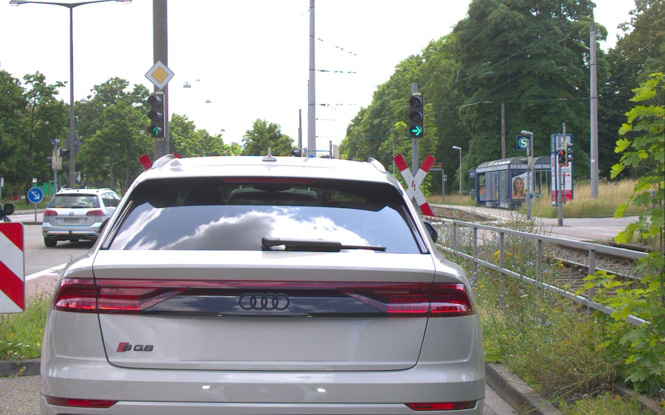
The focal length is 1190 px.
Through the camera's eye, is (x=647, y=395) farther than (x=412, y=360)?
Yes

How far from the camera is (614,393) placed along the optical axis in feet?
25.2

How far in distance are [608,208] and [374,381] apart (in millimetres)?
48232

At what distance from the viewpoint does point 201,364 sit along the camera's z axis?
15.3ft

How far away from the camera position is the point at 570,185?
178 feet

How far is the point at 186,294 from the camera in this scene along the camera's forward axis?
4.73 m

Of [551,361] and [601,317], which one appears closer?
[551,361]

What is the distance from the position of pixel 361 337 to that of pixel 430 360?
0.99ft

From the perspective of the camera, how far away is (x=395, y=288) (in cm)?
477

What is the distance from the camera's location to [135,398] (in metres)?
4.63

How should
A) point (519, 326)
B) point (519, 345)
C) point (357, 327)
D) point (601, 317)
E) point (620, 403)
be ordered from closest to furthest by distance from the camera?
1. point (357, 327)
2. point (620, 403)
3. point (519, 345)
4. point (601, 317)
5. point (519, 326)

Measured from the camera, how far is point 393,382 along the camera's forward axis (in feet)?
15.5

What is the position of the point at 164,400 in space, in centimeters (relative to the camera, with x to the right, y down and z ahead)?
(-64, 76, 461)

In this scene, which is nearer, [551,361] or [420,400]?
[420,400]

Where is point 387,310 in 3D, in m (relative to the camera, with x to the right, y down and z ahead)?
(0.23, 0.43, 4.80)

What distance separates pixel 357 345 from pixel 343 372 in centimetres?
12

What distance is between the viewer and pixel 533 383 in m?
8.44

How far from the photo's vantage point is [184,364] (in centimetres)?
466

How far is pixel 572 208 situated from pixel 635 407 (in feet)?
152

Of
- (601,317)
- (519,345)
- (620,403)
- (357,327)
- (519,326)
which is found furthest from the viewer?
(519,326)

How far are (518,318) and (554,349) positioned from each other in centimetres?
156

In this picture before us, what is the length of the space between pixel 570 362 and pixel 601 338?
73cm

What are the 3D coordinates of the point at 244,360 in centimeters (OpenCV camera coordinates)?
(-34, 62, 471)
